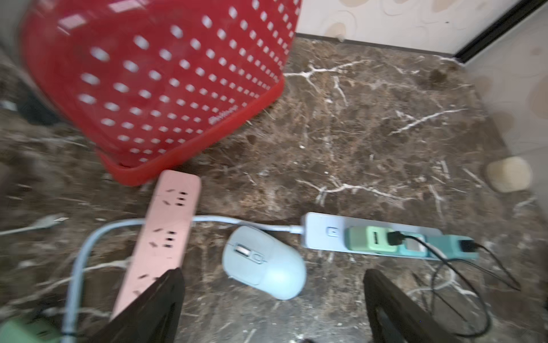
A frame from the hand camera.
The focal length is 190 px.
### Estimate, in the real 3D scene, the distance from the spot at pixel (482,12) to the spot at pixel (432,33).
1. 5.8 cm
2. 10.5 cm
2

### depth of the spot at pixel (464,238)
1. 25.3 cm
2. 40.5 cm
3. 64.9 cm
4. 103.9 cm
1

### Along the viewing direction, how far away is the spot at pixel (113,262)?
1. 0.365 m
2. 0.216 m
2

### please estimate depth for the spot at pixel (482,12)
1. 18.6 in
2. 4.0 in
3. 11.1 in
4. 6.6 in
1

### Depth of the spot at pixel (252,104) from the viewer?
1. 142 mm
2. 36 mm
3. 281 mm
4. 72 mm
3

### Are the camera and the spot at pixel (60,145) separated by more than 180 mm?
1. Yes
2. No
1

